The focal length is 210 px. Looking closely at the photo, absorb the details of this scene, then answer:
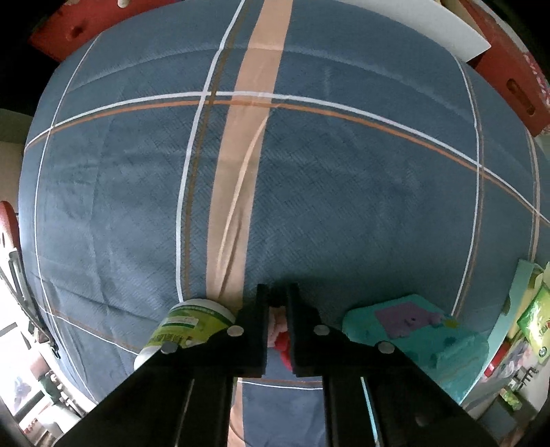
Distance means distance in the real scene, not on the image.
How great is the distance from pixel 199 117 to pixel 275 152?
5.6cm

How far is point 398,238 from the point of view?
126mm

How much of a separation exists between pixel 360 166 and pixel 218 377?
0.131 meters

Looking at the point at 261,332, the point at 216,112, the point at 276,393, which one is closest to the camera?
the point at 261,332

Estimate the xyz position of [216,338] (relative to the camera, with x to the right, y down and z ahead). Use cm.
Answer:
(-2.3, 4.0, 7.4)

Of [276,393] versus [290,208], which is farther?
[276,393]

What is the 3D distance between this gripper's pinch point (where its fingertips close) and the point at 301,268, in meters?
0.023

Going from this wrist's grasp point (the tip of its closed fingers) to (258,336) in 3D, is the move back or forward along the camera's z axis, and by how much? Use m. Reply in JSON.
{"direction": "back", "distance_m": 0.052}

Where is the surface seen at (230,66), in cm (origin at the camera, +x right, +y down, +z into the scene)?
(-3.0, -11.8, 10.8)

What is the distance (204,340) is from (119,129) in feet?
0.518

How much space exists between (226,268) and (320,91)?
0.428ft

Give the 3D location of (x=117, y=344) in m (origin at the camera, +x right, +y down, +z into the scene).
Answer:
(-0.152, 0.105, 0.143)

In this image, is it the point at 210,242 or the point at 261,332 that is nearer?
the point at 261,332

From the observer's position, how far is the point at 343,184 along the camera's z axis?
0.121 metres

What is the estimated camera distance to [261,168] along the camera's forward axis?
12.0 cm

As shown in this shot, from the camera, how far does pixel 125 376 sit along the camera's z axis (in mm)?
150

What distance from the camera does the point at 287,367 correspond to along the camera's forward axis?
144 millimetres

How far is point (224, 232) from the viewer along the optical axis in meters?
0.125

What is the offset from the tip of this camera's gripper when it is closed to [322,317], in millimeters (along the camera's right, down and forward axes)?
(34, 20, 4)

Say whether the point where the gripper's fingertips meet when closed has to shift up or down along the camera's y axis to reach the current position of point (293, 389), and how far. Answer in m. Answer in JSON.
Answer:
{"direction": "down", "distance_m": 0.098}

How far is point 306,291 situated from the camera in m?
0.132

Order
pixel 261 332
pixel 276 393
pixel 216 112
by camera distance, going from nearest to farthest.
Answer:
pixel 261 332, pixel 216 112, pixel 276 393

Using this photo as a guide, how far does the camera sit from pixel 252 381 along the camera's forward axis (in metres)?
0.147

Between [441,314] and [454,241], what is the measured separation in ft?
0.237

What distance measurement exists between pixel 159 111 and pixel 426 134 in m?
0.195

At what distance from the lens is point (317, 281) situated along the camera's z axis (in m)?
0.131

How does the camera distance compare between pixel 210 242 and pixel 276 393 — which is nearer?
pixel 210 242
